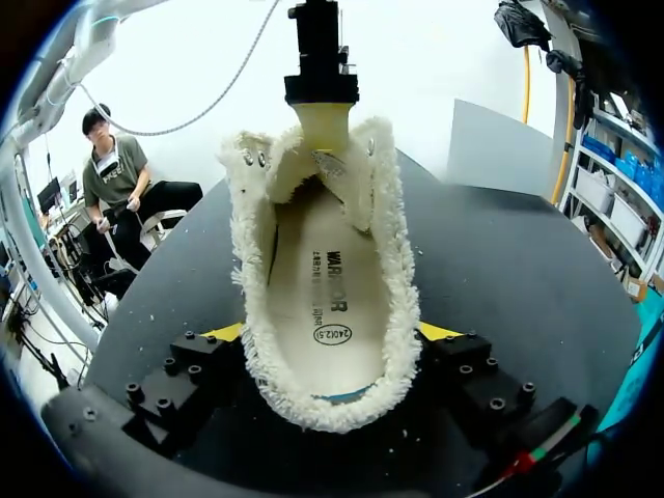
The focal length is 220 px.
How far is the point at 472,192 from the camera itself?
286mm

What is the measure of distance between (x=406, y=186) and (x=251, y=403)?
30.6cm

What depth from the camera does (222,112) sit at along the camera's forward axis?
45.73 inches

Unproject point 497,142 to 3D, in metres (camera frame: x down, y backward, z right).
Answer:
(-0.173, -0.254, 0.272)

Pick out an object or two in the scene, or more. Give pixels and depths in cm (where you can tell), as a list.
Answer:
- tongue [348,187]
- insole [316,301]: 11.1 cm

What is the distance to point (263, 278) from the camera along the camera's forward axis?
0.085 metres

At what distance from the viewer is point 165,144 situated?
1.225 metres

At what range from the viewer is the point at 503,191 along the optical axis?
0.303 metres

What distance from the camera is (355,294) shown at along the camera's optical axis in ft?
0.370

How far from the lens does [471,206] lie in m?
0.247

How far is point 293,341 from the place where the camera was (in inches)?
3.60

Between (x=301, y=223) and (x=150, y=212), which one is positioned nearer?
(x=301, y=223)

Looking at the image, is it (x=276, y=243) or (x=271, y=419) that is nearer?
(x=271, y=419)

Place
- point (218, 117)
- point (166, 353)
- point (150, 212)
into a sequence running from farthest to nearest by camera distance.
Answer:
point (218, 117), point (150, 212), point (166, 353)

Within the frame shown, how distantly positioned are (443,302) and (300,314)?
3.79 inches

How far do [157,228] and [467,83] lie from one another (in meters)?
2.170

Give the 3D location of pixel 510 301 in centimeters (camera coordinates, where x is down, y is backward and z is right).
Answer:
(4.2, -12.4, 13.8)

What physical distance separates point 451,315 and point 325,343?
0.287 feet
